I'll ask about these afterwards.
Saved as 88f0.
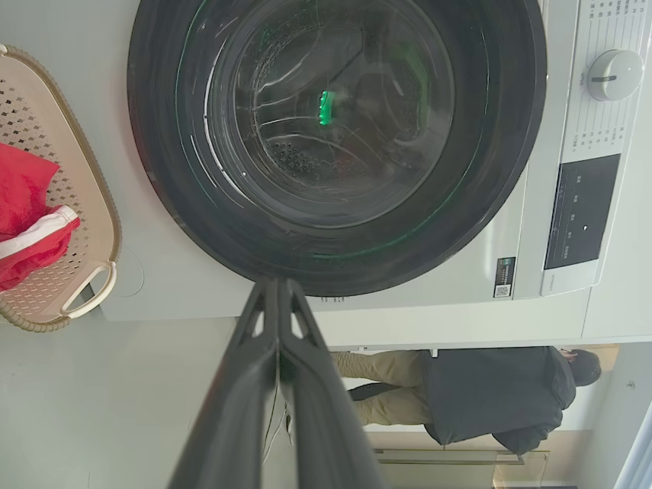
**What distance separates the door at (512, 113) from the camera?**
41.9 cm

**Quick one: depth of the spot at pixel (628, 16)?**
41.6 cm

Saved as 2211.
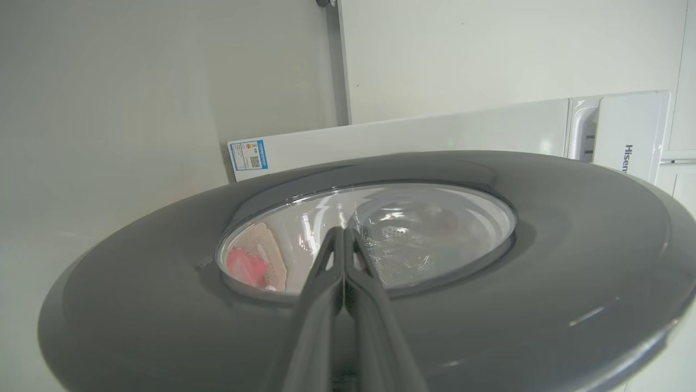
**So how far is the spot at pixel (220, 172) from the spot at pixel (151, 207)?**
16.6 cm

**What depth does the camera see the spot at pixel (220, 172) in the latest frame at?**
59.9 cm

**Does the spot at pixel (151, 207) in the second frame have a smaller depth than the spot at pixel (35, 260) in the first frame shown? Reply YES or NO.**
NO

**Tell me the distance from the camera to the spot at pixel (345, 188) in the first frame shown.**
50.5 cm

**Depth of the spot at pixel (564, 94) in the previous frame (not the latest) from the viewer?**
44.7 cm

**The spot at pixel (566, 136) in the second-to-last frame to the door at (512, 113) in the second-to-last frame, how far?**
9.9 cm

